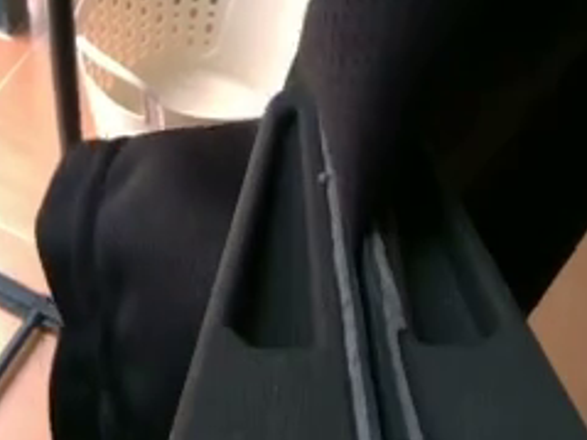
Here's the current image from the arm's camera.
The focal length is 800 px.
> Estimate the distance from the camera to the surface at (x=259, y=62). [metres]
1.41 metres.
> How far is the surface at (x=585, y=310) from the surface at (x=219, y=13) (metres)?
0.80 metres.
> Give the 3D distance separating the surface at (x=227, y=77) and the surface at (x=13, y=136). [metres]
0.39 metres.
> Camera-to-surface at (x=13, y=136) range (metres)?
1.37 metres.
> Guess how far the surface at (x=227, y=77) is from the lens. [metres]
1.43 metres.
> Which of the two, the surface at (x=178, y=87) or the surface at (x=116, y=6), is further from the camera?
The surface at (x=178, y=87).
> Can you tell how far the surface at (x=219, y=13) is from the camera (metres)?
1.36 metres.
